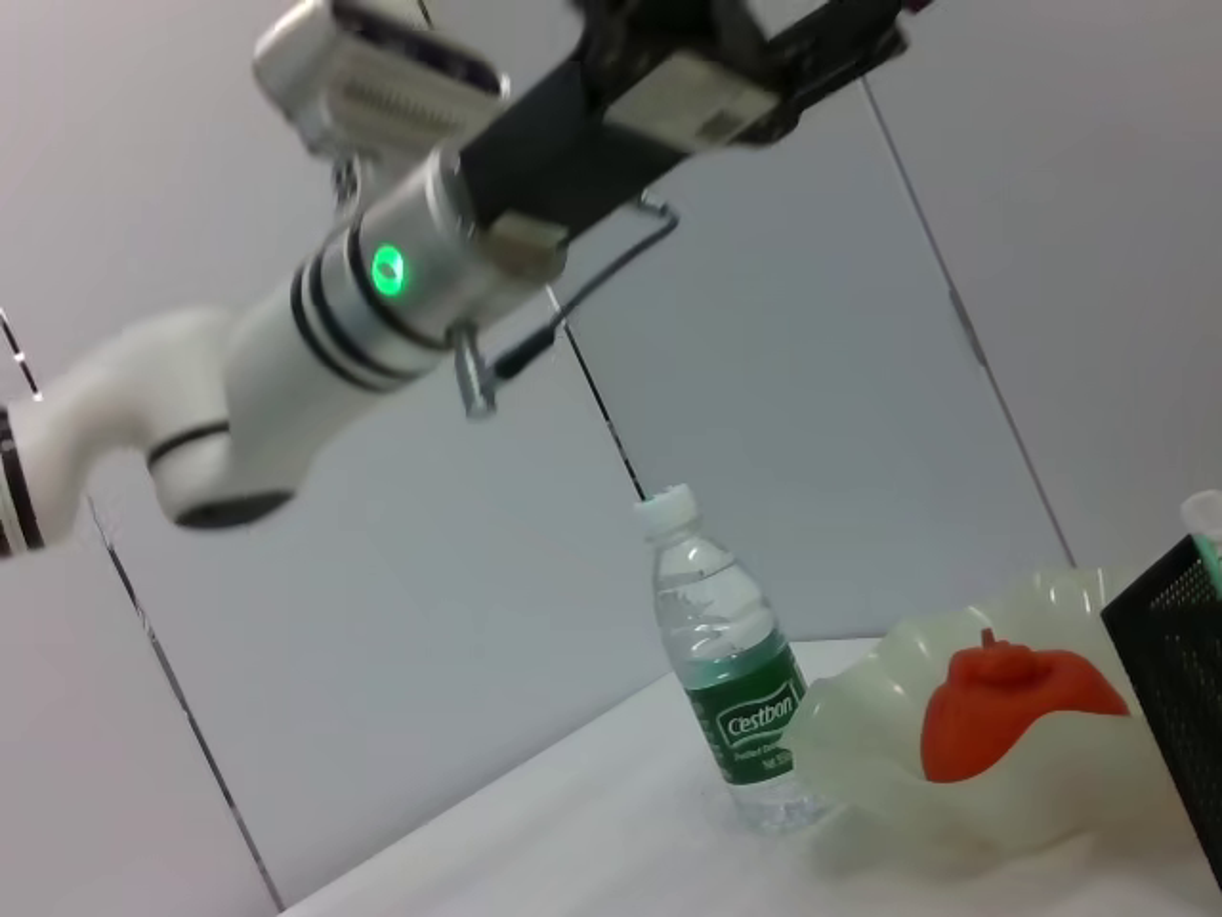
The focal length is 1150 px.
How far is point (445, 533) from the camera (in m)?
0.935
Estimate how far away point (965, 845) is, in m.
0.472
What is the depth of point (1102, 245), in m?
0.586
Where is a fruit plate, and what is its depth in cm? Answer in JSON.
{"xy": [896, 738], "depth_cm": 56.4}
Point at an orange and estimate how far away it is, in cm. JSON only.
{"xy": [1007, 702], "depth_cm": 47.9}
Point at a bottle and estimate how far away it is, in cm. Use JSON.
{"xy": [736, 675], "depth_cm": 57.1}
